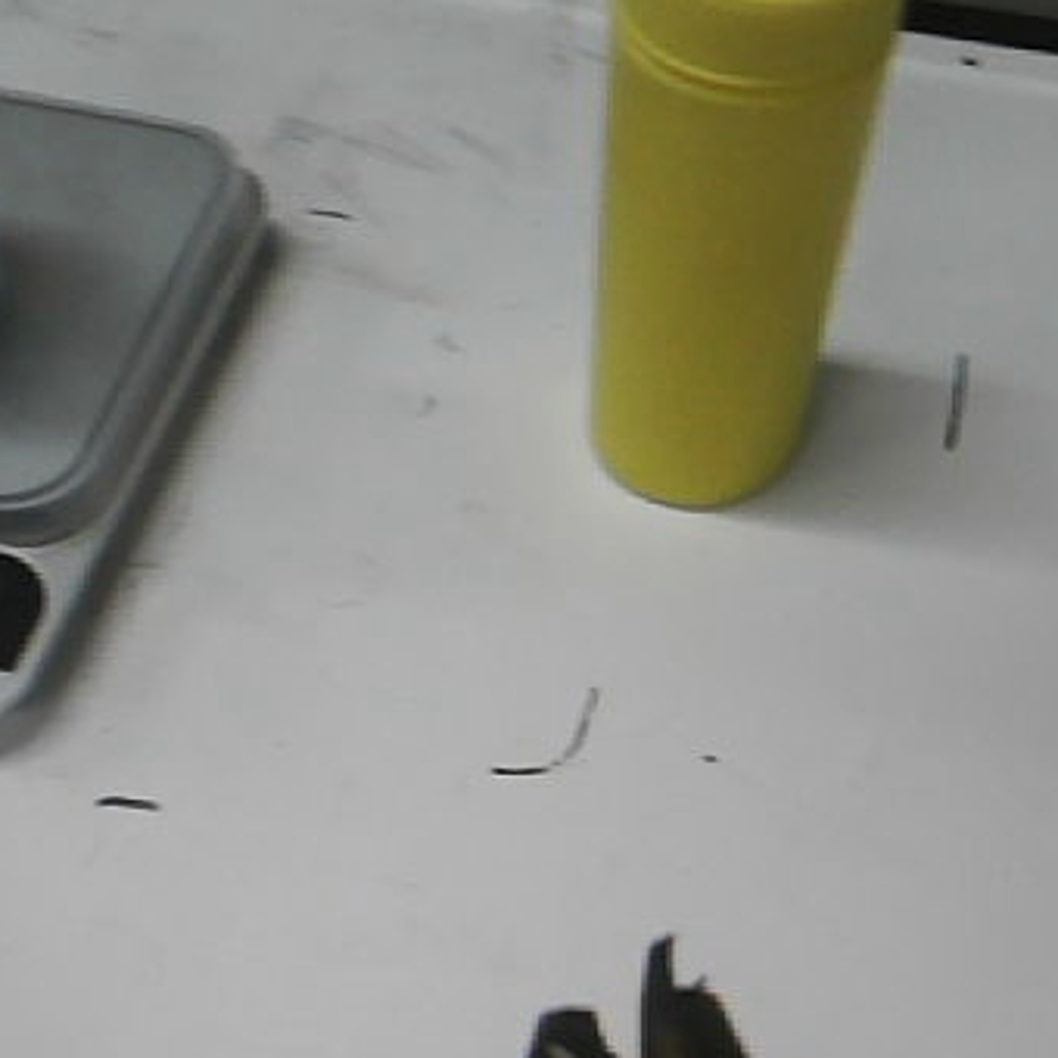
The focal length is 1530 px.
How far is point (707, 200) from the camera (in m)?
0.340
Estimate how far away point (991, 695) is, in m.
0.414
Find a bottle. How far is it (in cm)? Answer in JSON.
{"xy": [745, 91], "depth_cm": 31.6}
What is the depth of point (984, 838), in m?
0.392
